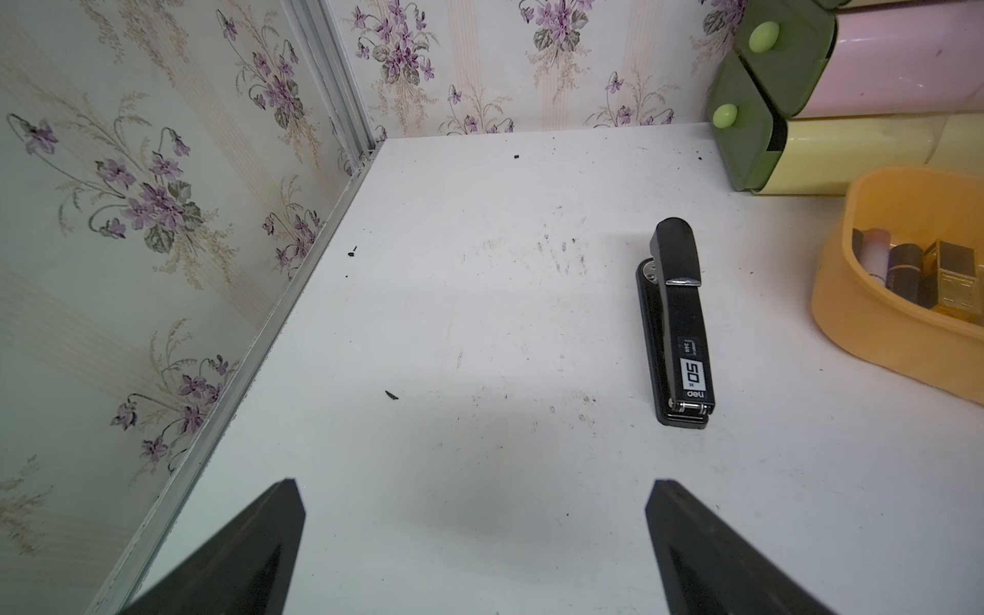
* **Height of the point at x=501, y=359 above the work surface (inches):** 0.0
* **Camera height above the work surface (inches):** 10.1
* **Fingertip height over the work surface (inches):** 6.0
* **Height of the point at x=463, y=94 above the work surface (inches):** 1.8
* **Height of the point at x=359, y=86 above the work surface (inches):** 2.7
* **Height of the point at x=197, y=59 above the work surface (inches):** 6.7
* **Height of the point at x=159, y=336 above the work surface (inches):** 1.6
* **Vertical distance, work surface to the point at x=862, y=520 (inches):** 0.0
